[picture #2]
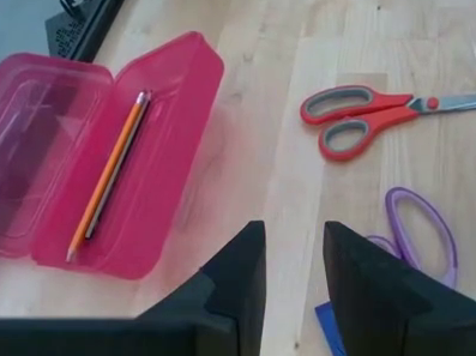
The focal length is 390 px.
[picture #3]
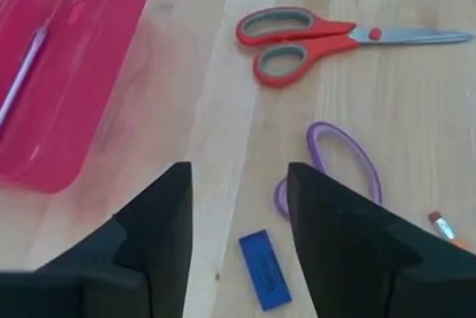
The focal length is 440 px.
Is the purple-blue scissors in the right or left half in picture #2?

right

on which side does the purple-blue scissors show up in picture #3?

right

